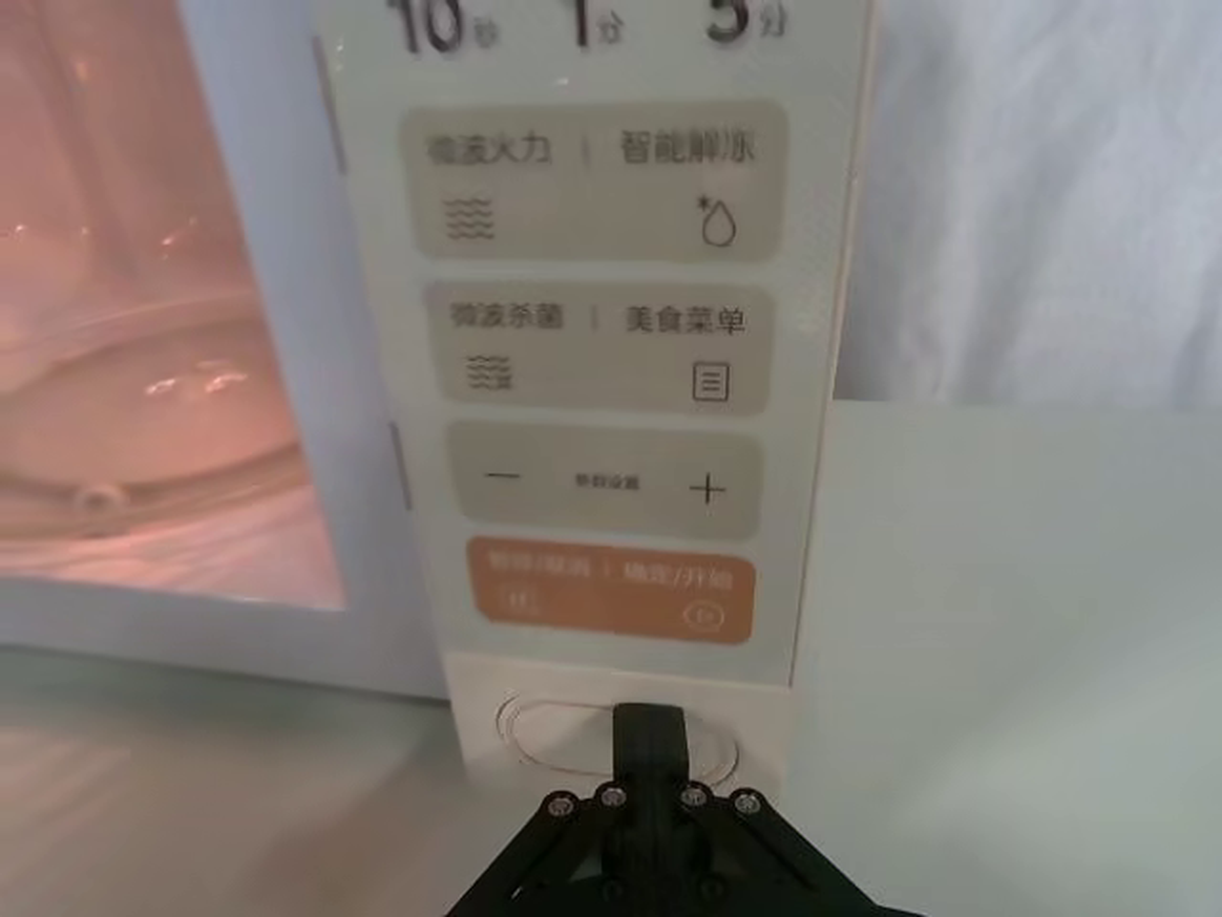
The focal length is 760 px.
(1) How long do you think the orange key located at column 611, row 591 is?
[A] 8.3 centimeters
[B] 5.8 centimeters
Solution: B
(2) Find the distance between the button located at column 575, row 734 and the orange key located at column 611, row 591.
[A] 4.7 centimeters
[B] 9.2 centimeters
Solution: A
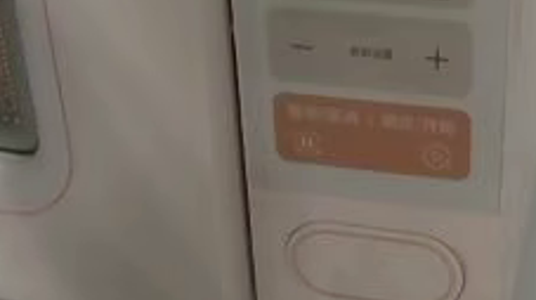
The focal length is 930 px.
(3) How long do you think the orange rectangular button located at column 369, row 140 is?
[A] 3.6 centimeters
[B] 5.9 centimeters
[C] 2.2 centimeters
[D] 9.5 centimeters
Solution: B
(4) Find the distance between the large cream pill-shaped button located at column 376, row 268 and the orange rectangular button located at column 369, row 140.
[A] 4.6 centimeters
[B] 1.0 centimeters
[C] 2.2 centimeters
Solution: A
